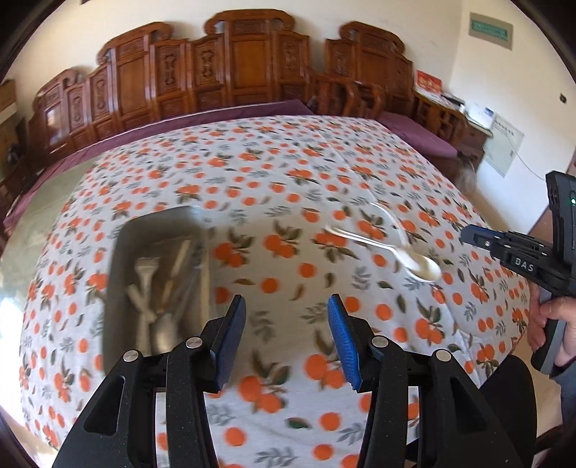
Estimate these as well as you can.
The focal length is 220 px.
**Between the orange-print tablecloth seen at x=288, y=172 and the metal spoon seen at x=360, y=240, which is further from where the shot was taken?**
The orange-print tablecloth.

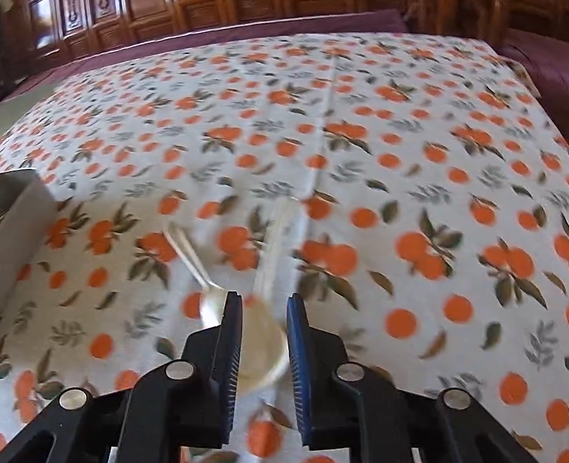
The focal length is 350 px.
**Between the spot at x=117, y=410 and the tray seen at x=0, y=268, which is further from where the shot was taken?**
The tray seen at x=0, y=268.

